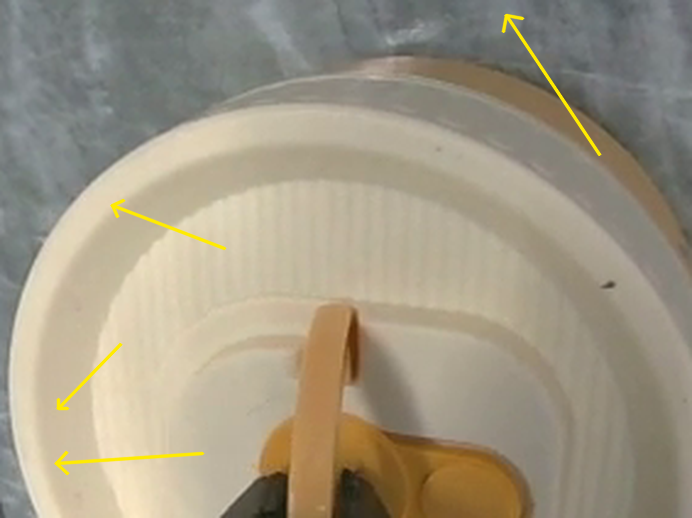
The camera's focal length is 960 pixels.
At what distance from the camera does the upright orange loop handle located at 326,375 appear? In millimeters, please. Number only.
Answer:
134
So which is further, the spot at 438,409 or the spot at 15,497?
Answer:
spot at 15,497
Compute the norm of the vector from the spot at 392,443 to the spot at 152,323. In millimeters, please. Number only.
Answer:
42
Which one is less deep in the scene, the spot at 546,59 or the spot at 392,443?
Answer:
spot at 392,443
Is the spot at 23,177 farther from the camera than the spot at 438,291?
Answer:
yes
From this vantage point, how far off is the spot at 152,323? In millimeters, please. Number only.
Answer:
151
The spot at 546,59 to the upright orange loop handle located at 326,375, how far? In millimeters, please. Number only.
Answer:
82
